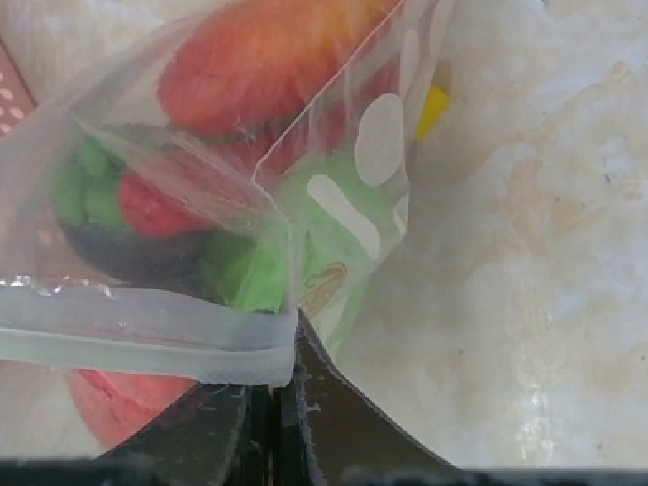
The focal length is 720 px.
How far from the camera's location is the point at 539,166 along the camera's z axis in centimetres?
31.9

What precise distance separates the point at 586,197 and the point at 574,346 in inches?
2.55

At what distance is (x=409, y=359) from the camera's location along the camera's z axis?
34.7 centimetres

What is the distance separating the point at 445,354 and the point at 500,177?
0.283 ft

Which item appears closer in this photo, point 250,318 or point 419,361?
point 250,318

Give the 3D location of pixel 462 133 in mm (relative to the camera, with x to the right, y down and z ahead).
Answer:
(63, -51, 332)

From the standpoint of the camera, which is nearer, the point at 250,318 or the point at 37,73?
the point at 250,318

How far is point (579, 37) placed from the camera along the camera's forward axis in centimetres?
31.0

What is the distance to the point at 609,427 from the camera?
0.312 meters

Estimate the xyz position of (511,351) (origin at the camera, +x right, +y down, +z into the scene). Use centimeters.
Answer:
(8.4, 4.9, 32.7)

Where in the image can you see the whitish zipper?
(42,349)

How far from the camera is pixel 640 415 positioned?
30.7cm

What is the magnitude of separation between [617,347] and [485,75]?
0.133 metres

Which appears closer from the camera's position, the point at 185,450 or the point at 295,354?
the point at 185,450

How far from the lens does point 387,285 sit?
0.350 metres

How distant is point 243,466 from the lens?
77 mm

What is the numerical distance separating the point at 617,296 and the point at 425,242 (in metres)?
0.087

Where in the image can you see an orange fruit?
[290, 35]

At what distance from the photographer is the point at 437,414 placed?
13.49 inches
